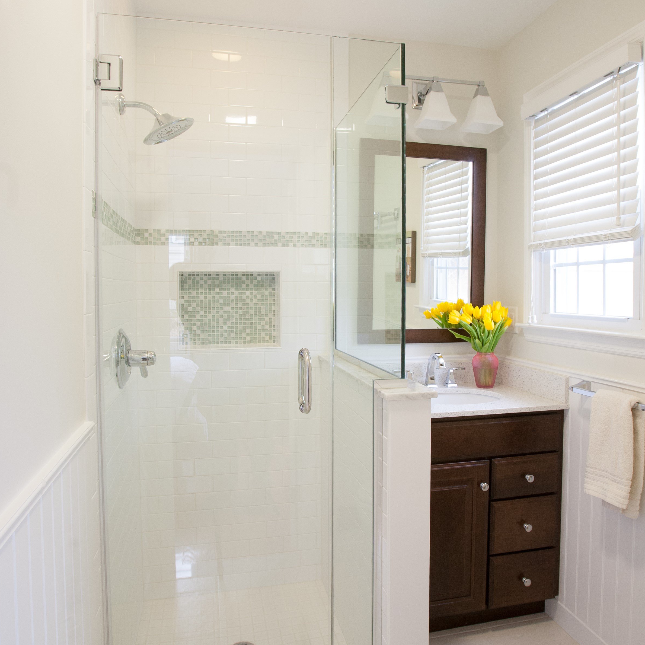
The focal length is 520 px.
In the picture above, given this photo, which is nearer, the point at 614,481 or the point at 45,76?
the point at 45,76

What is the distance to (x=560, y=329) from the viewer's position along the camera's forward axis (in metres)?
2.21

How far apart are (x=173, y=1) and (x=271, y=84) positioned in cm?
90

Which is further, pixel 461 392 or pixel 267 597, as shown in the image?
pixel 461 392

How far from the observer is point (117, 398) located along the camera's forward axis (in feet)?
5.34

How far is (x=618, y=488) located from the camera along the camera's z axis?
69.1 inches

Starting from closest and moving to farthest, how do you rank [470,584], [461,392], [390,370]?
[390,370] < [470,584] < [461,392]

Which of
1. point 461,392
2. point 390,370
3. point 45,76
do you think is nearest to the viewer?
point 45,76

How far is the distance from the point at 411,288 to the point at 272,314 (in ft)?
3.32

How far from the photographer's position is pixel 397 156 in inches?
63.1

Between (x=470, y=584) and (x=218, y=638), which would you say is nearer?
(x=218, y=638)

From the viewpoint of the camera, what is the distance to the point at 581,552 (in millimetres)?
2030

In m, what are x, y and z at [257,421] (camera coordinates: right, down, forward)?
(-0.23, 0.34, 1.83)

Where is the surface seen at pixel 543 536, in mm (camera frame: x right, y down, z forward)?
(908, 881, 2135)

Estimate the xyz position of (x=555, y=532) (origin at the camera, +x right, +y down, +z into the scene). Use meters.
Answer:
(0.97, 0.87, 2.15)

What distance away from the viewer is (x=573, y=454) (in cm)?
209

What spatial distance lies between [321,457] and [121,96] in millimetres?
1330

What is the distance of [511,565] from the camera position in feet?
6.90

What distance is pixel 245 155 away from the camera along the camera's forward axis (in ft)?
5.75

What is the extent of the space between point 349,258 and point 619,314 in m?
1.08

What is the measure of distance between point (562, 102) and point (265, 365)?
168 cm

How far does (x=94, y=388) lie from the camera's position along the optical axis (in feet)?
4.88

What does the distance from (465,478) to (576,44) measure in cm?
183
